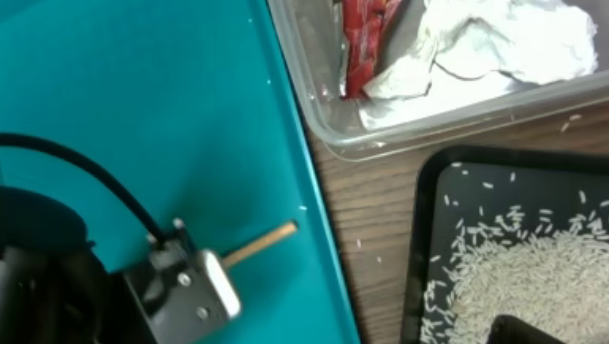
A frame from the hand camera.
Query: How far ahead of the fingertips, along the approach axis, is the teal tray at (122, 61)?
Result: The teal tray at (122, 61) is 35.1 cm ahead.
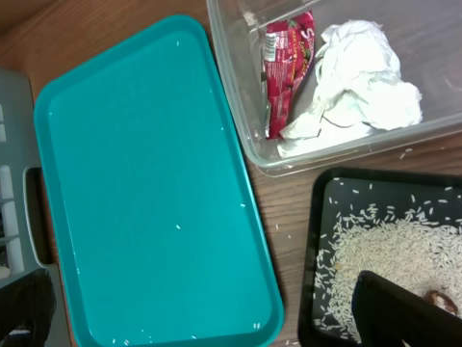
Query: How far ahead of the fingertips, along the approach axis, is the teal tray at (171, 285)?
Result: The teal tray at (171, 285) is 22.9 cm ahead.
